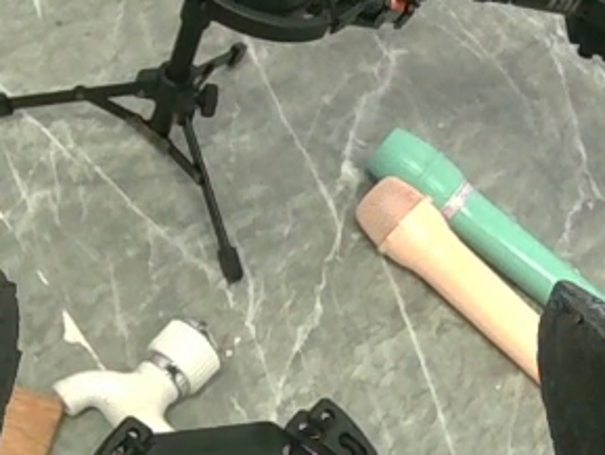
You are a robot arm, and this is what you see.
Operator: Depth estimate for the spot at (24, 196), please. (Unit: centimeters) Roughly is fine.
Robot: The depth is 55 centimeters.
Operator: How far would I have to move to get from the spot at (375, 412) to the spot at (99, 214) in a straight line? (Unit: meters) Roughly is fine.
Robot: Around 0.21 meters, point to point.
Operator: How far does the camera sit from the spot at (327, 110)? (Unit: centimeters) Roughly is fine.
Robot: 68 centimeters or so.
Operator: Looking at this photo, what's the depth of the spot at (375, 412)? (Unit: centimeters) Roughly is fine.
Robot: Close to 55 centimeters.
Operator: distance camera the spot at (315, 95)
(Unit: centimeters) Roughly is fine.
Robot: Looks like 68 centimeters.
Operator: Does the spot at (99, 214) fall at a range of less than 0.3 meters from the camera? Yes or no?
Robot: no
